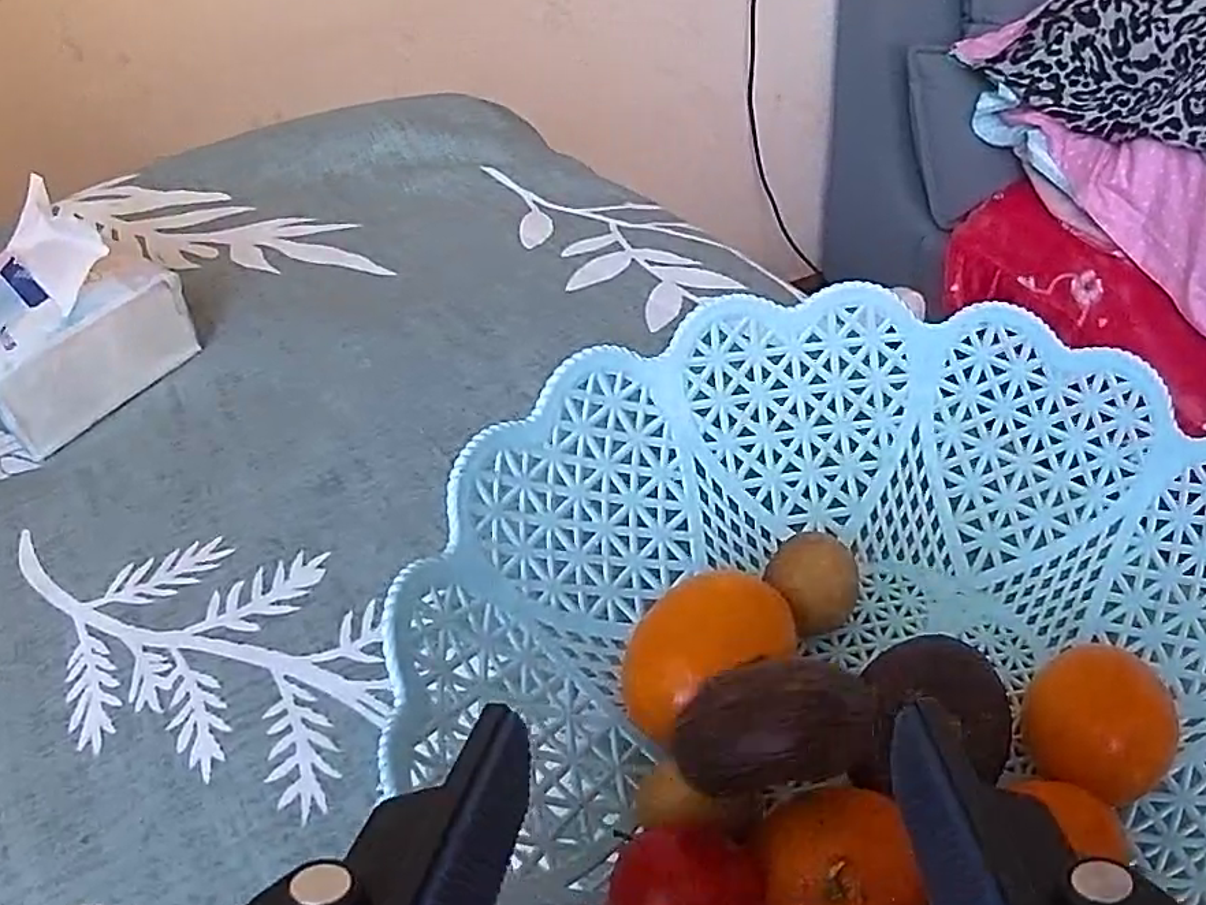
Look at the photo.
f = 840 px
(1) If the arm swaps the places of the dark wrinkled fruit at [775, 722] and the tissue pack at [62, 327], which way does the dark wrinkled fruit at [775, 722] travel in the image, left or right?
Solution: Left.
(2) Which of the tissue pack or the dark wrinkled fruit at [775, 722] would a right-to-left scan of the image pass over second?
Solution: The tissue pack.
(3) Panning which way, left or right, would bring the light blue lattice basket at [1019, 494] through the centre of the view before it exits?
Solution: Right.
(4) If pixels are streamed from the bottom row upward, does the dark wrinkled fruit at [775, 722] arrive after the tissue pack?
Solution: No.
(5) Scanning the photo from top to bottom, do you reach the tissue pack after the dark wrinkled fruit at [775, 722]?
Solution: No.
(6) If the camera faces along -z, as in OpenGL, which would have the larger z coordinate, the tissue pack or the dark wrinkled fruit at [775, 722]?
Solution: The dark wrinkled fruit.
